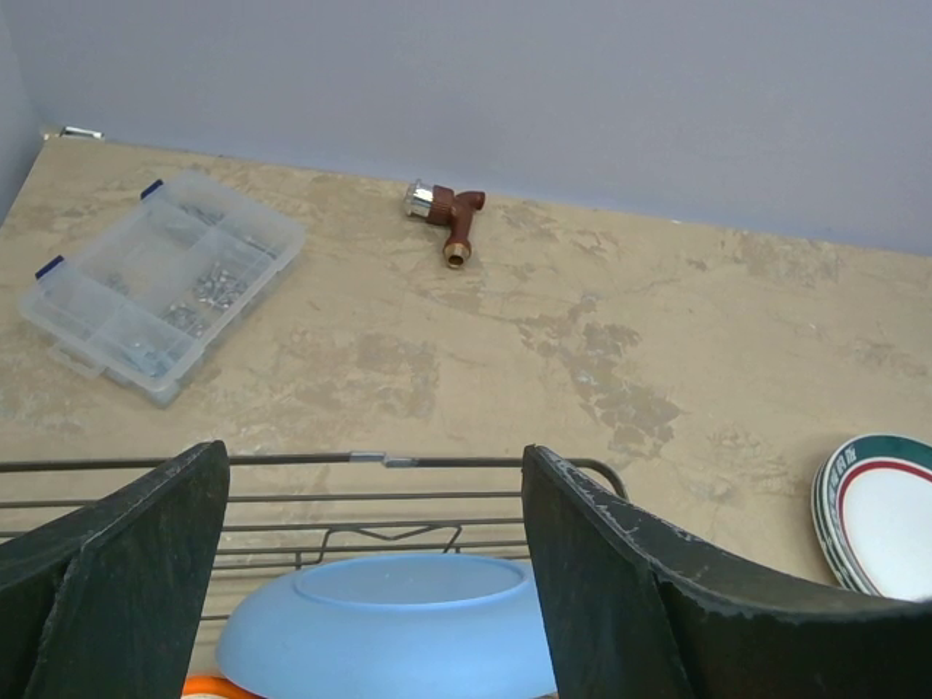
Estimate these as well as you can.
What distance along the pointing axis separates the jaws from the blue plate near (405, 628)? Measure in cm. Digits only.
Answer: 0.6
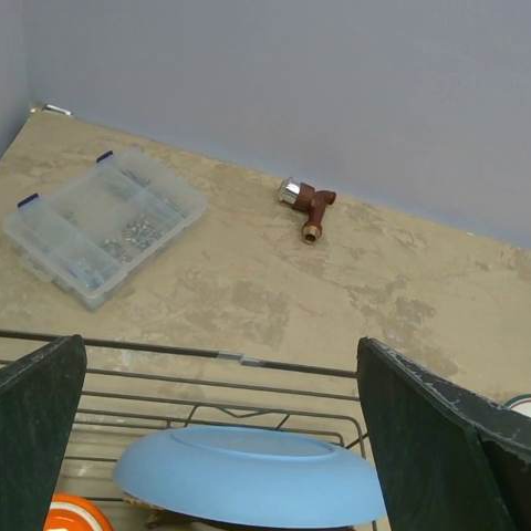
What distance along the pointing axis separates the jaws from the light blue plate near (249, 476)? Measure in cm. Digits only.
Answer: 1.3
